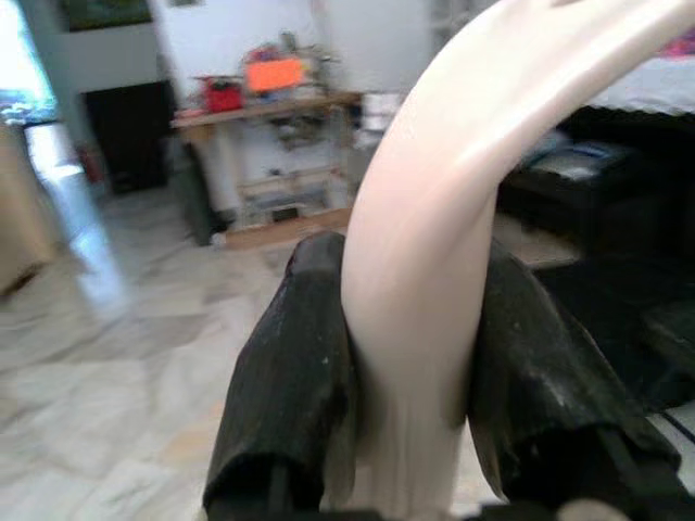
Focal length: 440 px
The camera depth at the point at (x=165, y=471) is 98 cm.
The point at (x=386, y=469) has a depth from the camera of 7 cm.
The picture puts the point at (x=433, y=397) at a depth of 7 cm.
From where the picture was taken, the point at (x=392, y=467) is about 7 cm away.
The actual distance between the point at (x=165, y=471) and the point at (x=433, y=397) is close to 112 cm.
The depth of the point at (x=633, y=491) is 6 cm.
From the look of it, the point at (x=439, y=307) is 6 cm from the camera.
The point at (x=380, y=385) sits 7 cm from the camera.
